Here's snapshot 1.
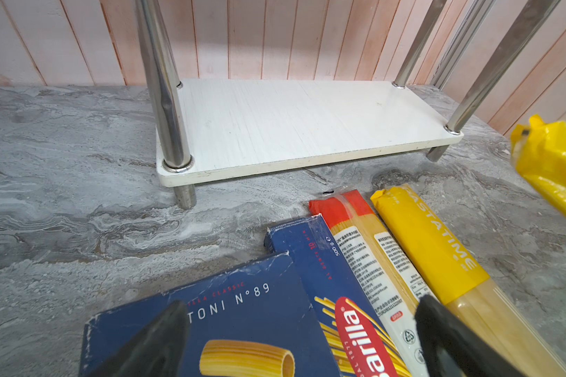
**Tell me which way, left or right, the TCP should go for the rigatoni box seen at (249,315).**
left

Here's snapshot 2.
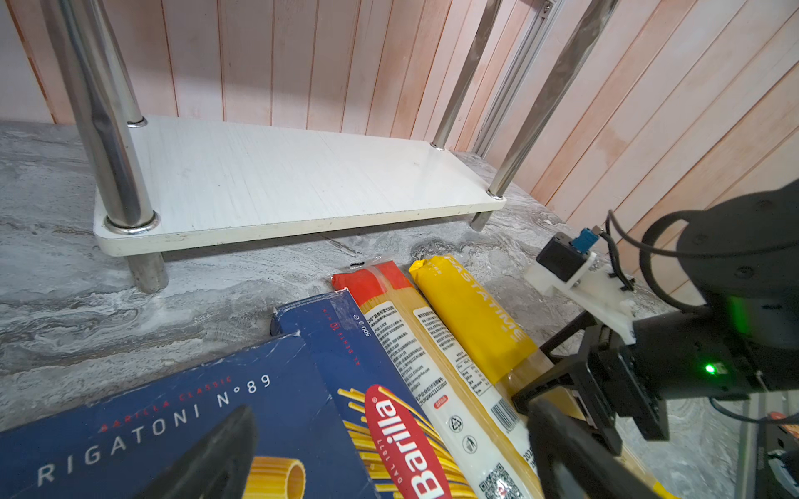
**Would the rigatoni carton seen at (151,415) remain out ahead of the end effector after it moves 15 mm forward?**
yes

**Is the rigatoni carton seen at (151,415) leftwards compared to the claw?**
yes

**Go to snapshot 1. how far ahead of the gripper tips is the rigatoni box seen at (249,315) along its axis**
49 mm

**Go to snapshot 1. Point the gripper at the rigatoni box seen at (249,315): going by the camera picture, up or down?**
down

